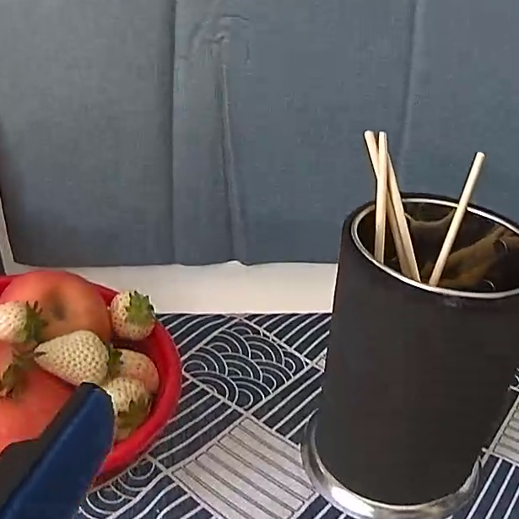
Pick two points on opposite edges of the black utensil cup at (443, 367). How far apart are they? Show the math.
Actual span ≈ 9.6 cm
Opposite edges: (327, 346), (512, 380)
Span in the image = √((512 − 327)² + (380 − 346)²) = 188 px
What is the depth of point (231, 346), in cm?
39.7
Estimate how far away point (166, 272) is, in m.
0.485
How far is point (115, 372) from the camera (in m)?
0.266
